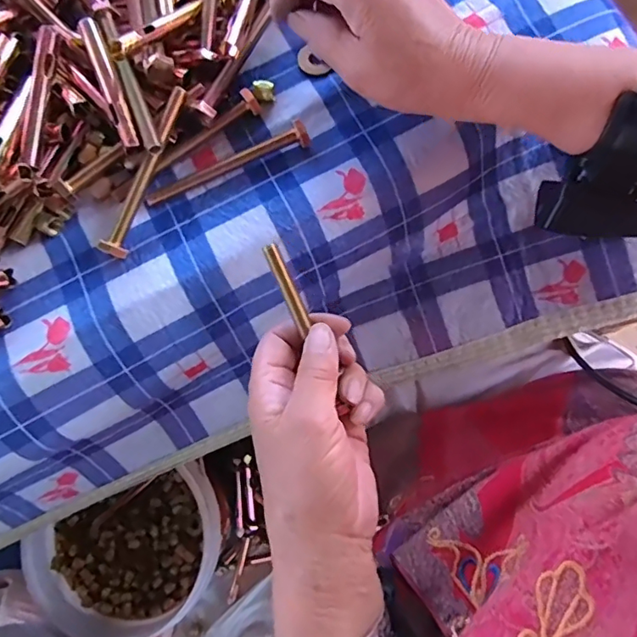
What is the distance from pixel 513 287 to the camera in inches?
14.21

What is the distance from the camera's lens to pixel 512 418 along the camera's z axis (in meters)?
0.342

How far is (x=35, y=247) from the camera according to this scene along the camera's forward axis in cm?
30.6

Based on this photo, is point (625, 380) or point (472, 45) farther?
point (625, 380)

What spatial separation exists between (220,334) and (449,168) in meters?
0.177

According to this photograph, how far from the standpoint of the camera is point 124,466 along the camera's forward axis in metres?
0.384

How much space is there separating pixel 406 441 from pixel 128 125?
280mm

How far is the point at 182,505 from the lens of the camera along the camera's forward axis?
0.636 m

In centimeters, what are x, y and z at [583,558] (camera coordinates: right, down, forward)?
(9.4, 8.5, 18.8)

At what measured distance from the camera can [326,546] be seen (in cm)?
24.1

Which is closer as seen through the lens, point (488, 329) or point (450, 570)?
point (450, 570)

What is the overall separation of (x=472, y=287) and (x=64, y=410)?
0.894ft

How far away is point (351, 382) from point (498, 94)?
0.173m

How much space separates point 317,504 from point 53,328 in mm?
179

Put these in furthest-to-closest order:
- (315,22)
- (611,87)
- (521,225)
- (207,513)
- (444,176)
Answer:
(207,513) > (521,225) > (444,176) > (315,22) > (611,87)

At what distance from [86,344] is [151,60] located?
16.8 cm

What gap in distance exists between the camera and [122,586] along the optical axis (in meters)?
0.614

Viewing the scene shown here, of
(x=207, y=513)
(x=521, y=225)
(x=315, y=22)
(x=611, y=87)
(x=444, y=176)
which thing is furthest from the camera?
(x=207, y=513)

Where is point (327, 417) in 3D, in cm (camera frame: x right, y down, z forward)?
(0.5, 4.7, 25.2)

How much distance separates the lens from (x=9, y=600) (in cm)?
66.2

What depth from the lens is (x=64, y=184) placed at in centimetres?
29.2

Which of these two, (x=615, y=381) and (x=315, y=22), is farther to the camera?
(x=615, y=381)

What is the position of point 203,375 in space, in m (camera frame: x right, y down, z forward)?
(-0.077, 0.038, 0.351)
